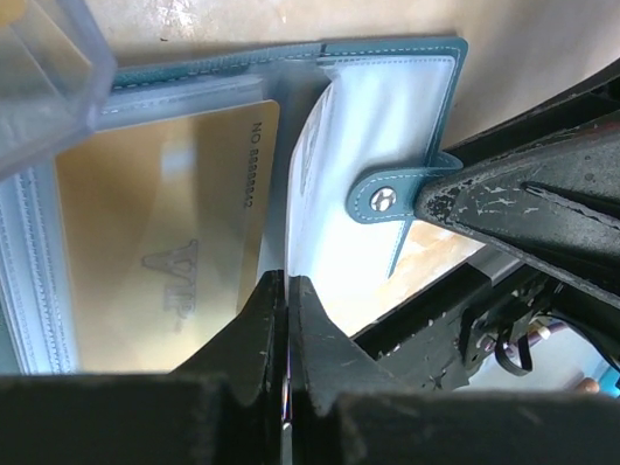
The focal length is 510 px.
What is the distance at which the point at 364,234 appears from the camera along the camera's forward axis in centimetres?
18.9

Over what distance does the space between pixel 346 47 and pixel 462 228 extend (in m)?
0.074

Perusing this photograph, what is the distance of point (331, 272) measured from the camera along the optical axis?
7.72 inches

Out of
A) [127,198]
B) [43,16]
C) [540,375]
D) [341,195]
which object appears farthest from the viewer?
[540,375]

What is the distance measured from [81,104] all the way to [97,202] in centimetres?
2.6

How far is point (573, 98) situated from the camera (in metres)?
0.171

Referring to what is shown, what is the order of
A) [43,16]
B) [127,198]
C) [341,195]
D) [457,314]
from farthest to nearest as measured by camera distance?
[457,314] → [341,195] → [127,198] → [43,16]

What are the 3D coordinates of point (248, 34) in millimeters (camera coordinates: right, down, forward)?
(-15, -48, 121)

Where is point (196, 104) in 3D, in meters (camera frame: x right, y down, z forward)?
(-0.028, -0.032, 0.123)

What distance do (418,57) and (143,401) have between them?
143mm

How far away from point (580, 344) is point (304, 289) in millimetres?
544

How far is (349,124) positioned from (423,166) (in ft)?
0.126

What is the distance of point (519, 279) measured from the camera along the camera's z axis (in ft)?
1.049

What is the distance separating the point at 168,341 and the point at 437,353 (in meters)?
0.201

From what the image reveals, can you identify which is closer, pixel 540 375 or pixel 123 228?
pixel 123 228

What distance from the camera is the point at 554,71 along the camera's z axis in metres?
0.215

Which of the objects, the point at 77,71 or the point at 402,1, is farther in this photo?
the point at 402,1

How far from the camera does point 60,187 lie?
0.114 metres

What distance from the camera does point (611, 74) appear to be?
169 mm

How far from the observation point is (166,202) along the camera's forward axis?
13.5 cm

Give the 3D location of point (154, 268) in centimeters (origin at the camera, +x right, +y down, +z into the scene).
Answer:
(-4.6, 1.0, 14.7)

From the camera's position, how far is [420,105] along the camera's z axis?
0.163 m

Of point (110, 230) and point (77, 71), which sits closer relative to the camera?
point (77, 71)
